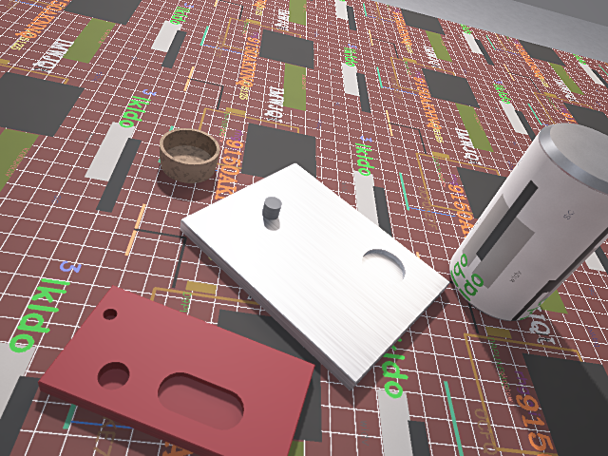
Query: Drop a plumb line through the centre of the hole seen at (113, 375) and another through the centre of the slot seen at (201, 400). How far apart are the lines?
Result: approximately 4.4 centimeters
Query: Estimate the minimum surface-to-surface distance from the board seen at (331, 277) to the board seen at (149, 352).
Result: approximately 0.9 centimeters
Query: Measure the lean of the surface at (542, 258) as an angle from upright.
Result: approximately 0 deg
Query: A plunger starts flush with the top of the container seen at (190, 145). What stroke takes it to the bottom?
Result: approximately 1.4 centimeters
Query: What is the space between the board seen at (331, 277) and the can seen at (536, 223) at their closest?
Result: approximately 0.7 centimeters
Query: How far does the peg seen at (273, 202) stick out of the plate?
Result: approximately 1.1 centimeters
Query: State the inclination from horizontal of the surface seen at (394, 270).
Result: approximately 1 deg
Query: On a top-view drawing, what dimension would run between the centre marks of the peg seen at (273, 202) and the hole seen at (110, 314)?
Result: approximately 12.6 centimeters
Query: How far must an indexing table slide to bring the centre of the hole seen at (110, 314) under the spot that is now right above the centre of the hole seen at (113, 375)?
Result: approximately 3.5 centimeters
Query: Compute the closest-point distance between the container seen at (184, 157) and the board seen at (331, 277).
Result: approximately 2.8 centimeters
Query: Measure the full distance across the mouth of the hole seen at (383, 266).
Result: approximately 3.1 centimeters
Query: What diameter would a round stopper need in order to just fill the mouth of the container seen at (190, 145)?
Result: approximately 3.8 centimeters
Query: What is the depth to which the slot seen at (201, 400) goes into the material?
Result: approximately 0.4 centimeters
